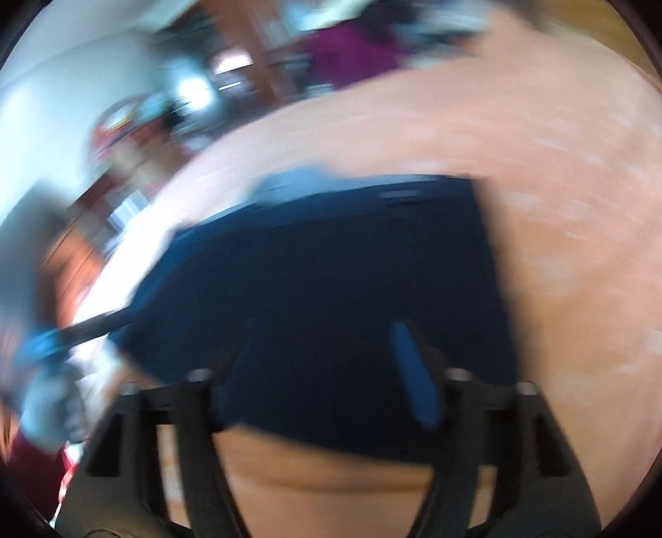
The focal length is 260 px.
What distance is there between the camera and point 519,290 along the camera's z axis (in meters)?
0.151

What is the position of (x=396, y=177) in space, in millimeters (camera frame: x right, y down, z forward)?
(90, -114, 316)

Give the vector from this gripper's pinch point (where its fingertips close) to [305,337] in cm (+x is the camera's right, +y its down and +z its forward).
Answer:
(-1.9, 2.4, 7.1)

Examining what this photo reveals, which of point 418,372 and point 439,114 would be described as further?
point 439,114

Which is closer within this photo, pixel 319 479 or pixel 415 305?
pixel 319 479

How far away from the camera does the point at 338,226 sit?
27.7 cm

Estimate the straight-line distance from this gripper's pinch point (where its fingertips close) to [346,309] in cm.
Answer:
7.5

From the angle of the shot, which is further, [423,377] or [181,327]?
[181,327]

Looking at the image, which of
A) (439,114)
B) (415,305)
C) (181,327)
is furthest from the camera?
(439,114)

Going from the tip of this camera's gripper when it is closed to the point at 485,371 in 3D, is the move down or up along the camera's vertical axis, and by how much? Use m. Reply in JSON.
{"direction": "down", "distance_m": 0.031}

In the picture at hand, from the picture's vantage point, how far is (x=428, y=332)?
162 millimetres

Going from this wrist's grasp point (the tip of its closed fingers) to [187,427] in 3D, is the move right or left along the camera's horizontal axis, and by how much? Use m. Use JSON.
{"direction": "left", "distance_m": 0.042}

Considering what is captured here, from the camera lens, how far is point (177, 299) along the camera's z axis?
0.310 metres

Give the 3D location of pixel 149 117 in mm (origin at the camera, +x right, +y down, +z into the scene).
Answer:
(-1516, -1233, 1481)

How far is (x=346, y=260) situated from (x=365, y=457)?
170mm

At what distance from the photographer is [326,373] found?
173mm

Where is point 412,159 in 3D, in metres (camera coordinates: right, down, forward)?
(0.122, -0.151, 0.334)

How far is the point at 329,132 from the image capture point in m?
0.540

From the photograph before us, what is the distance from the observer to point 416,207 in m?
0.251

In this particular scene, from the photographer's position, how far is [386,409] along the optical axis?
141 millimetres

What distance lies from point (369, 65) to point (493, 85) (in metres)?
0.974

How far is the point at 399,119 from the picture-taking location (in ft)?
1.483

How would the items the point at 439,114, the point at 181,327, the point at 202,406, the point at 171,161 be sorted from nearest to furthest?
the point at 202,406 → the point at 181,327 → the point at 439,114 → the point at 171,161

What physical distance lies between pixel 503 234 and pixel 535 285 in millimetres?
60

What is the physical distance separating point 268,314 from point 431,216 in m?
0.184

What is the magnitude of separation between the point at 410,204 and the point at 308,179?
0.199 m

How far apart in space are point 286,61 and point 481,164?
2.013 m
